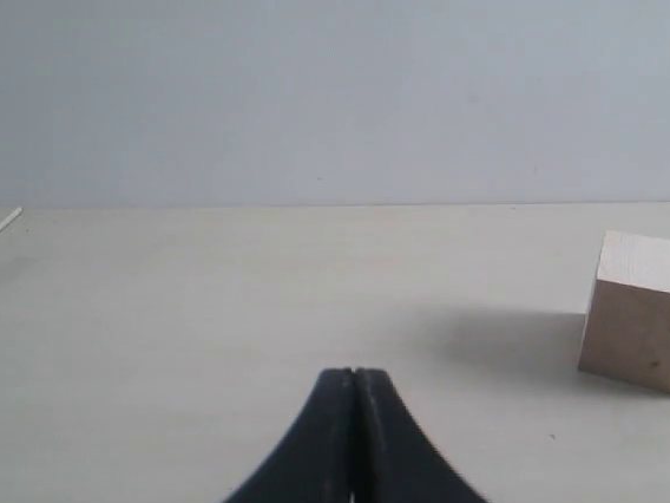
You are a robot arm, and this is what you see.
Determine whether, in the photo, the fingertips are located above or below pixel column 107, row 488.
The fingertips appear above pixel column 107, row 488 in the photo.

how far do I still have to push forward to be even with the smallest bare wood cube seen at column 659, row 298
The along-axis distance from the fingertips to the smallest bare wood cube seen at column 659, row 298 works out to 10in.

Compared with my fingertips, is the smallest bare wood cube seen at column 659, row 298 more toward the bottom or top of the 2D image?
The smallest bare wood cube seen at column 659, row 298 is closer to the top edge than the fingertips.

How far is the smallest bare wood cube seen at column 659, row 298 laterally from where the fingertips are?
In the left-right direction, the smallest bare wood cube seen at column 659, row 298 is displaced from the claw by 8in right.

